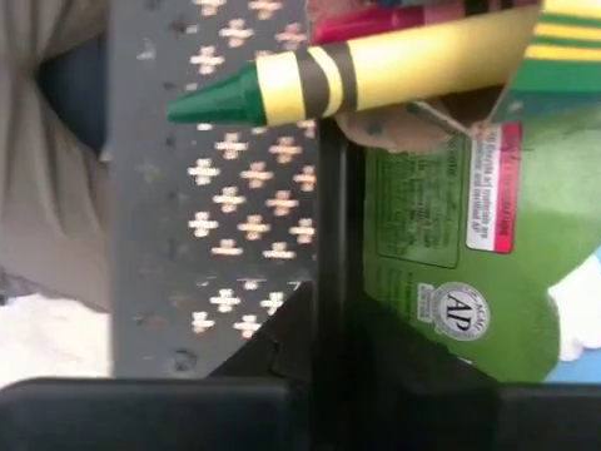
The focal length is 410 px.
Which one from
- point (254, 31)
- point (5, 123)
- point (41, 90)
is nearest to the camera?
point (254, 31)

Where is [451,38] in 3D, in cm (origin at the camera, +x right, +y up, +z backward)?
(2.5, 3.1, -6.8)

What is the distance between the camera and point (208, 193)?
126 millimetres

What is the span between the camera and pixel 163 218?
12.6cm

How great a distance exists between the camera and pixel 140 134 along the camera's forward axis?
0.123 meters

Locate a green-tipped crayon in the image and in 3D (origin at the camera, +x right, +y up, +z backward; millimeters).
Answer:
(309, 82), at (2, 24, -67)

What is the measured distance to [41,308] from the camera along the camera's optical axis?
97.2 centimetres

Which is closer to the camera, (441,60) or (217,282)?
(441,60)

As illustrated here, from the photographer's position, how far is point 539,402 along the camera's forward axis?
1.33 inches

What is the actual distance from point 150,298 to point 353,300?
7.2 centimetres

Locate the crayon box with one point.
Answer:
[547,251]

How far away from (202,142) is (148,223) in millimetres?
31

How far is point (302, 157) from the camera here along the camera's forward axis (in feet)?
0.407

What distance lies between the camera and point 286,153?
12.4 cm

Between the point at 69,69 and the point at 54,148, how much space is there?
0.313 feet

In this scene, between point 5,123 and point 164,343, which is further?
point 5,123

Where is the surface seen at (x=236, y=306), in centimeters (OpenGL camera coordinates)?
(-2.1, -2.6, -13.1)

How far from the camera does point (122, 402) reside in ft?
0.108

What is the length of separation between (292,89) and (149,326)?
97 mm
